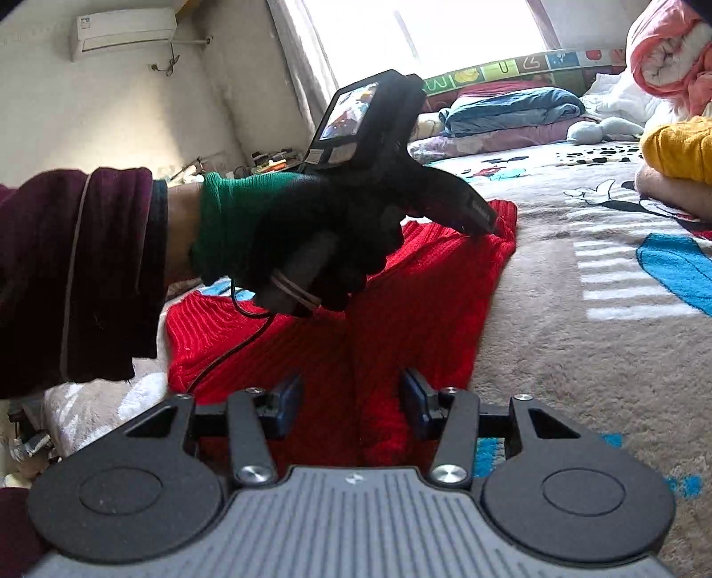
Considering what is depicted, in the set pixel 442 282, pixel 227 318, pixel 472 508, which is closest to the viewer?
pixel 472 508

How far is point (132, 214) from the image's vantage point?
156mm

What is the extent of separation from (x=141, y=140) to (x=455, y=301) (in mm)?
2311

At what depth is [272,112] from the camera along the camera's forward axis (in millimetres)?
1983

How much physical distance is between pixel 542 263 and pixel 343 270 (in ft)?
0.559

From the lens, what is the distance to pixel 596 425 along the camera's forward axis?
108mm

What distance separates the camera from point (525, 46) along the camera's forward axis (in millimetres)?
1168

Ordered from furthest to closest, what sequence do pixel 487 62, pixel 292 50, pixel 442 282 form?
pixel 292 50 > pixel 487 62 > pixel 442 282

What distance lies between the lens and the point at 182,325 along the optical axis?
38.1 cm

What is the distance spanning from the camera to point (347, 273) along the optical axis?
0.223 m

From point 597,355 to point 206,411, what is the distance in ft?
0.600

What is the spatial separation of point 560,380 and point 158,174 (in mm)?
2308

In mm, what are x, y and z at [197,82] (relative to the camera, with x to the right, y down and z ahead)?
(-1190, -1680, 1955)

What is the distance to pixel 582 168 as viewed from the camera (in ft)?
1.562

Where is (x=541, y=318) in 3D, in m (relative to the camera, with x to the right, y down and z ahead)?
(0.123, 0.013, 0.189)

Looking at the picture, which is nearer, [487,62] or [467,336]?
[467,336]

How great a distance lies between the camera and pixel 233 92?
203.1 centimetres

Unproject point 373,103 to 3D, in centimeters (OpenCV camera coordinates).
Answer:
(1.4, -12.1, 17.9)

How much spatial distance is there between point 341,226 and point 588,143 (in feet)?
3.192

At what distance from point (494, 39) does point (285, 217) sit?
1871mm

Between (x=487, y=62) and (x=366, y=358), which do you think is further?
(x=487, y=62)

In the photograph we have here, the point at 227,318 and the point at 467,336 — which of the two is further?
the point at 227,318

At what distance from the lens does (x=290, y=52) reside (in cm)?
156.5
